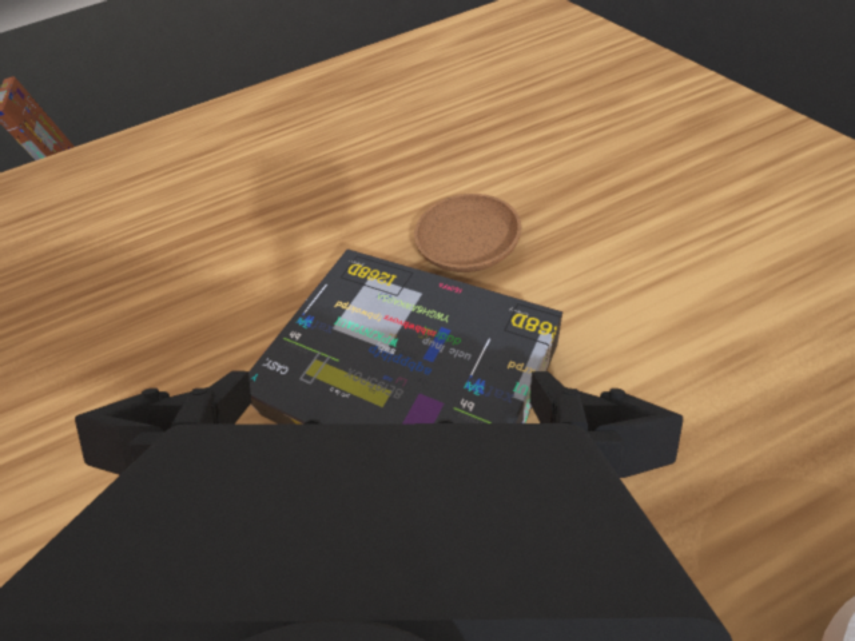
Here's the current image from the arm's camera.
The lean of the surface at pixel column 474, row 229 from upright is 90°.
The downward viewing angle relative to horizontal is 53°.
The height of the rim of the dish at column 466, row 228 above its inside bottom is 0.8 centimeters.
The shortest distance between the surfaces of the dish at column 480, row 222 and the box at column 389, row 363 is 2.0 centimeters.
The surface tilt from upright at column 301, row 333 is 90°.
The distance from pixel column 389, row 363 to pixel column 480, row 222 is 12.2 centimeters.
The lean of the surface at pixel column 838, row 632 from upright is 3°.
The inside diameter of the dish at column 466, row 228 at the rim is 5.7 centimeters.
